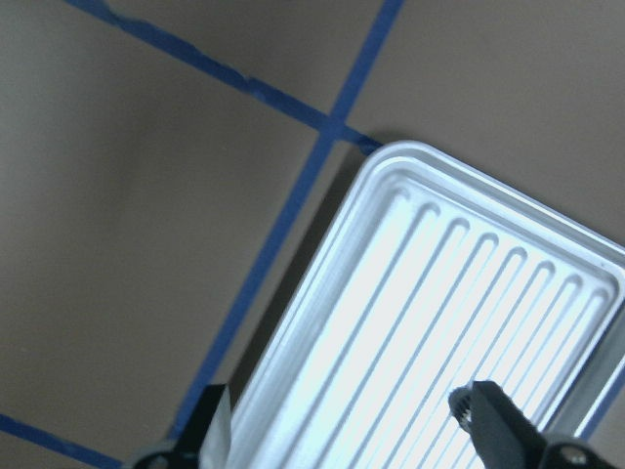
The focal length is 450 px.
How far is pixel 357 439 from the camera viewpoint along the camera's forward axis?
0.917ft

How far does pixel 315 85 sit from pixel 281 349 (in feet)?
0.495

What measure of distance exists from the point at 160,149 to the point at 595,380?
29.4 cm

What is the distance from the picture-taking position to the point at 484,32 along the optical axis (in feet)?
0.809

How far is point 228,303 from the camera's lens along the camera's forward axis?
0.863ft

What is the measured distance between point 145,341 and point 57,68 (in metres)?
0.155

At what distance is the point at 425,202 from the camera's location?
0.257 metres

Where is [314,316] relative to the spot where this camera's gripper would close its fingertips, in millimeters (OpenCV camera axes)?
(-12, -10, 105)

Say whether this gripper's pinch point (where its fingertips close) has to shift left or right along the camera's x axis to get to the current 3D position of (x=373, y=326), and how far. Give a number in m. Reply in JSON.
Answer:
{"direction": "right", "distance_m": 0.023}

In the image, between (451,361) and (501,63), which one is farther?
(451,361)

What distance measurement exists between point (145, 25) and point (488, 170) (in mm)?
202

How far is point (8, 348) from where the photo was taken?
0.260 m

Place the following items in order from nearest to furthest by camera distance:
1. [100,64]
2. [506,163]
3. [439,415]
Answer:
[100,64], [506,163], [439,415]

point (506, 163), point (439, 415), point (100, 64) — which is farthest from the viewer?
point (439, 415)

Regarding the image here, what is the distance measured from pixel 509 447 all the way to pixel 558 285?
181mm

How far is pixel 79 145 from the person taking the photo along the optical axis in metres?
0.244

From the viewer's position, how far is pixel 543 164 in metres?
0.261

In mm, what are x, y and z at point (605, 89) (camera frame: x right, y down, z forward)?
(165, -82, 256)

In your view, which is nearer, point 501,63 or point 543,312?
point 501,63

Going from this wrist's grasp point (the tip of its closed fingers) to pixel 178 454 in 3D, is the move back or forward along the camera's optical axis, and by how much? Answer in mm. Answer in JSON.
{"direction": "back", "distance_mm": 51}

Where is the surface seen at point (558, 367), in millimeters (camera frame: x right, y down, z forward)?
(151, 83, 280)

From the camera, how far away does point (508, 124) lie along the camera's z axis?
0.255 m

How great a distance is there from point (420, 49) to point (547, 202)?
0.376 feet

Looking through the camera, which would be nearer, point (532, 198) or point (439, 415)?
point (532, 198)

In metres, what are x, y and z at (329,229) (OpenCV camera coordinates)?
(0.008, -0.003, 0.252)

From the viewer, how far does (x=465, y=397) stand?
27.8 centimetres

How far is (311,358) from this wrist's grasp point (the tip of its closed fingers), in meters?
0.111
